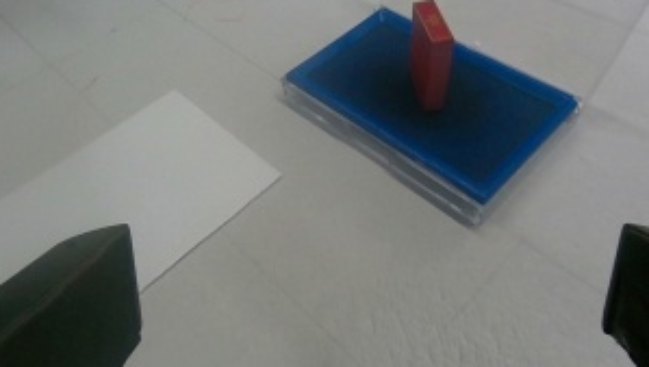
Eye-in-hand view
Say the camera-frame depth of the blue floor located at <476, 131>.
9.2 inches

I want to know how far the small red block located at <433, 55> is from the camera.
8.5 inches

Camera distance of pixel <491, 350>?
7.2 inches

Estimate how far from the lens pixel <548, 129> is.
9.1 inches

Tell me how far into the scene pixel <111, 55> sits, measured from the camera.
12.9 inches

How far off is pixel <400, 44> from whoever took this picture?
11.1 inches

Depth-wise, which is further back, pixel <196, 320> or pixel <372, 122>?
pixel <372, 122>

